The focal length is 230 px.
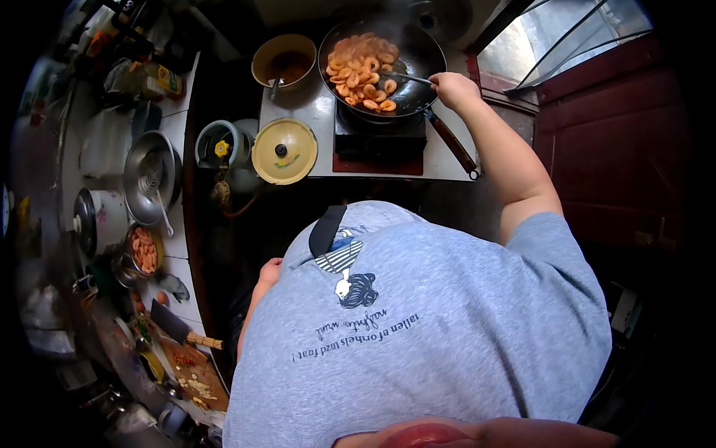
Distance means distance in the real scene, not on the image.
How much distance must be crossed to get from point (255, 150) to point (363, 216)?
1.916 feet

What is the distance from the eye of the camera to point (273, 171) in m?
0.75

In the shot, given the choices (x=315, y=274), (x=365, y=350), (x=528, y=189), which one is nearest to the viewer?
(x=365, y=350)

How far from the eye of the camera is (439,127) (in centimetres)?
51.7

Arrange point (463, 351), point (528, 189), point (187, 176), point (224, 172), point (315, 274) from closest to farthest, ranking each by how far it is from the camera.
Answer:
point (463, 351) → point (315, 274) → point (528, 189) → point (187, 176) → point (224, 172)

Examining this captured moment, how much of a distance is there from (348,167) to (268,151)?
0.28 meters

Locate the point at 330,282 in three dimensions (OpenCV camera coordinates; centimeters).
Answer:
(-2.3, 7.5, 23.1)

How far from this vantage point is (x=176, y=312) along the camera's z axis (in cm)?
62.3

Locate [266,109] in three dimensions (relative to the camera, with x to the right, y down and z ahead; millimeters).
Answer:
(-317, -370, 738)

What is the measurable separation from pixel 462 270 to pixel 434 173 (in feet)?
2.15

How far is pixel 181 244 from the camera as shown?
609 millimetres

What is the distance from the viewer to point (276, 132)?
728 millimetres

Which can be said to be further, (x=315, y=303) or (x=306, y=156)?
(x=306, y=156)

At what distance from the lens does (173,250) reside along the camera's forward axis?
2.007 feet

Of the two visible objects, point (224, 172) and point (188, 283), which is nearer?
point (188, 283)

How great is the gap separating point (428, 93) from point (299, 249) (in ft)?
1.76

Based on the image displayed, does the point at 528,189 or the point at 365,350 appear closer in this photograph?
the point at 365,350

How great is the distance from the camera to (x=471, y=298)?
0.523ft

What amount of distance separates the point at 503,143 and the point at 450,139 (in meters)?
0.23

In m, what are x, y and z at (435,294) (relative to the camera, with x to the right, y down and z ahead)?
(0.071, 0.071, 0.178)

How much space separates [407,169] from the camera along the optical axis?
2.464ft

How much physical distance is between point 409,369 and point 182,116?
85.6cm

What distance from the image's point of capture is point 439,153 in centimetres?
75.8
